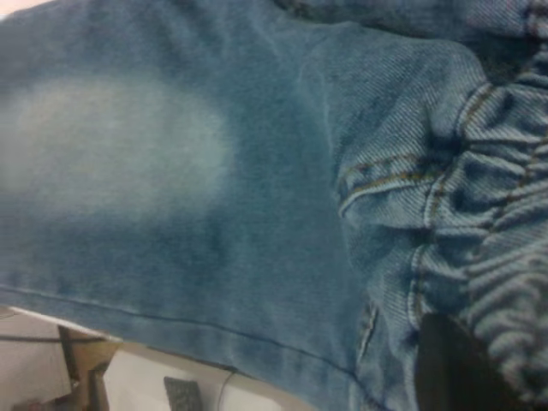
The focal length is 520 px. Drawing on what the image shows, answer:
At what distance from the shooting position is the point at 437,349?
0.10 m

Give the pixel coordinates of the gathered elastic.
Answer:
[505,248]

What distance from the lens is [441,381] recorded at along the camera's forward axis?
0.303 ft

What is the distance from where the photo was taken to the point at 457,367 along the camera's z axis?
96 millimetres
